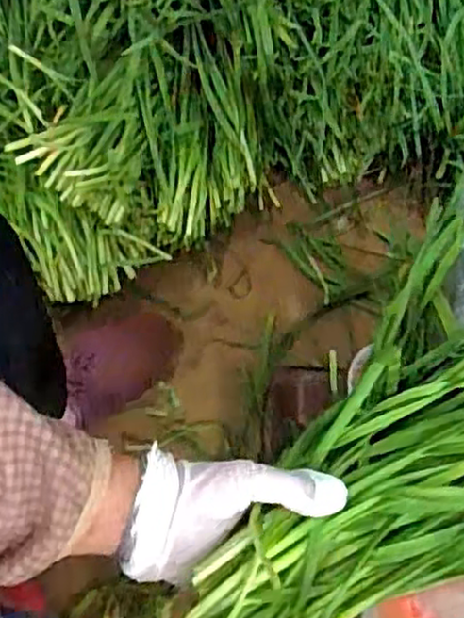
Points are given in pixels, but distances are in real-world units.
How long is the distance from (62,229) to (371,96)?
36.6 centimetres

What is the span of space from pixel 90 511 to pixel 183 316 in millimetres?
420

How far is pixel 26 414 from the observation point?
362 mm

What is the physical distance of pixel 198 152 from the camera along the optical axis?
2.451 feet

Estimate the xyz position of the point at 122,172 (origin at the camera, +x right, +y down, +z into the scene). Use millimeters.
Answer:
(-112, -145, 693)

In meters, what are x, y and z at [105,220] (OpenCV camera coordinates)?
(-0.131, -0.098, 0.714)

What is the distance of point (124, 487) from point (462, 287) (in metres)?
0.282

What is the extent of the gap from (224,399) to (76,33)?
0.421m

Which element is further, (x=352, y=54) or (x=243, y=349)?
(x=243, y=349)

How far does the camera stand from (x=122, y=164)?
691 mm

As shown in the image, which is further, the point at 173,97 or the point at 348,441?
the point at 173,97

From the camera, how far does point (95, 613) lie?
2.314 ft

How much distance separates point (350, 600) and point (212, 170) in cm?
47.7

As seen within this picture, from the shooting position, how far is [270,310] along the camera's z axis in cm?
79.6

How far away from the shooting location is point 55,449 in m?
0.362

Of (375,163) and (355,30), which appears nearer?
(355,30)

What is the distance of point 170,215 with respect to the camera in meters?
0.737

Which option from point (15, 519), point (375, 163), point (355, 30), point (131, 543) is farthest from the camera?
point (375, 163)

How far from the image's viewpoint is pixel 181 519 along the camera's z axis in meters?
0.399

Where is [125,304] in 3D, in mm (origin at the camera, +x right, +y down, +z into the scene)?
(-119, -11, 794)

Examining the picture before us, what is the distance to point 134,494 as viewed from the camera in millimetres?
406

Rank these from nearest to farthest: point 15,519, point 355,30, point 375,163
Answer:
point 15,519, point 355,30, point 375,163

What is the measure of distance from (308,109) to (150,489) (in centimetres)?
47.8
